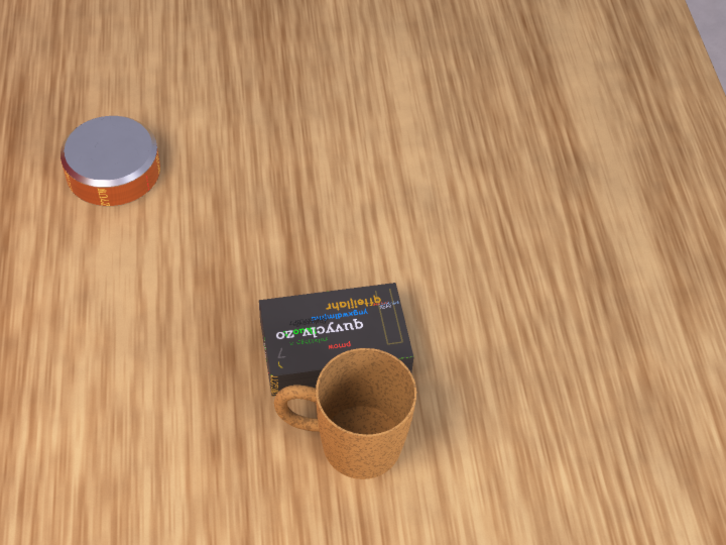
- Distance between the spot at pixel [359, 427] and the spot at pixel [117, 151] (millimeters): 334
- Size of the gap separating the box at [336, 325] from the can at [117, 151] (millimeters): 170
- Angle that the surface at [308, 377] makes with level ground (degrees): 90
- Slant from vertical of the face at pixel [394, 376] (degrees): 3
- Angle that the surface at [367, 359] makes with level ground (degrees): 88
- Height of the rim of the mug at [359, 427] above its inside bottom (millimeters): 76
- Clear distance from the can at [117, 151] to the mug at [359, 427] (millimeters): 261
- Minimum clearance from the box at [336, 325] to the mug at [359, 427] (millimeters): 18
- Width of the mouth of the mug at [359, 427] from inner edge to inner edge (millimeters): 70
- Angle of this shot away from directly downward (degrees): 36
